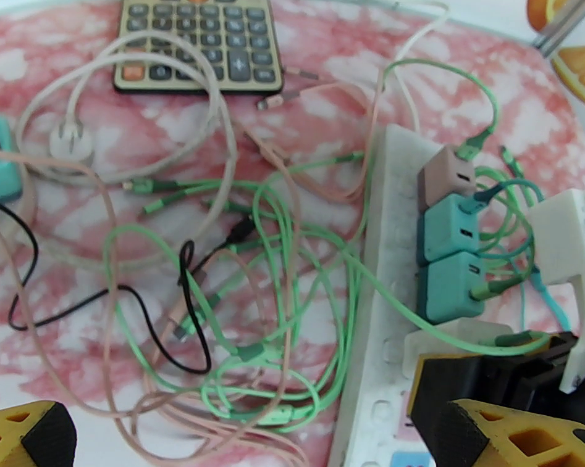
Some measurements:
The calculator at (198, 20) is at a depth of 333 millimeters.
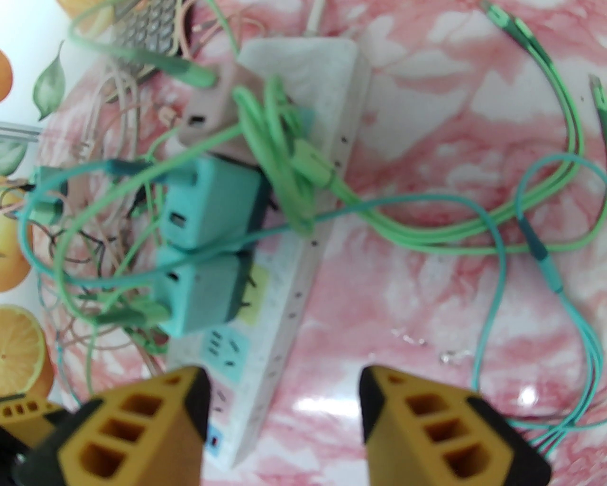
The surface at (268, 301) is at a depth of 161 millimeters.
